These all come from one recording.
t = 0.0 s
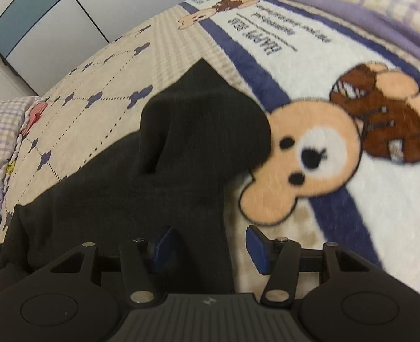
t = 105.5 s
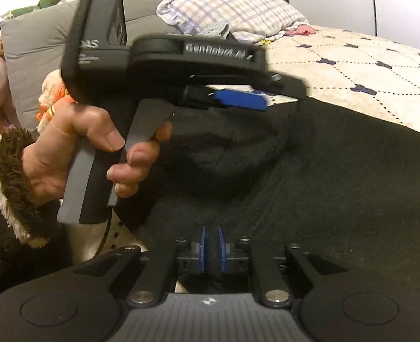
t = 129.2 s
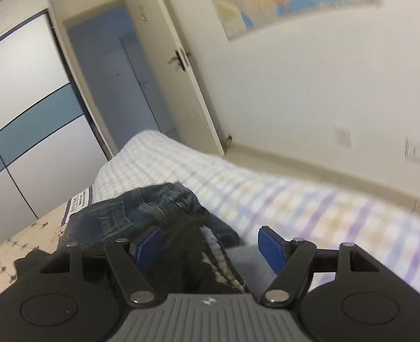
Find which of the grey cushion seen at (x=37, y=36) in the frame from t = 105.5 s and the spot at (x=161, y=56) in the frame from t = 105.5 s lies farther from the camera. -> the grey cushion seen at (x=37, y=36) in the frame from t = 105.5 s
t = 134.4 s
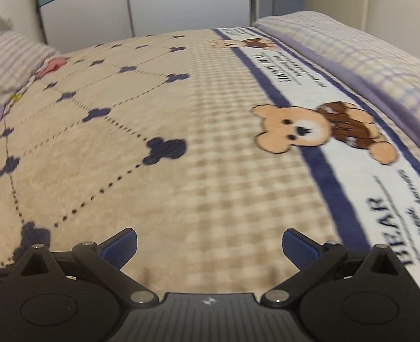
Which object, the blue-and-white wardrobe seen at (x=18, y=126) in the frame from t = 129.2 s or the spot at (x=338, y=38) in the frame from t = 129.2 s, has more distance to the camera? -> the blue-and-white wardrobe seen at (x=18, y=126) in the frame from t = 129.2 s
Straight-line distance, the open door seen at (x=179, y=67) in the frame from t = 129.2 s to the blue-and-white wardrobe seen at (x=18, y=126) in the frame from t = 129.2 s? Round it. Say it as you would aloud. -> one hundred forty-eight centimetres
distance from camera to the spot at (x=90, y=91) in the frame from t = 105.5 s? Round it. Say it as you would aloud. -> fourteen centimetres
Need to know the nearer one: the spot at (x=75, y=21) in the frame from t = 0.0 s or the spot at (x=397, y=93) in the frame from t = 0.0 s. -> the spot at (x=397, y=93) in the frame from t = 0.0 s
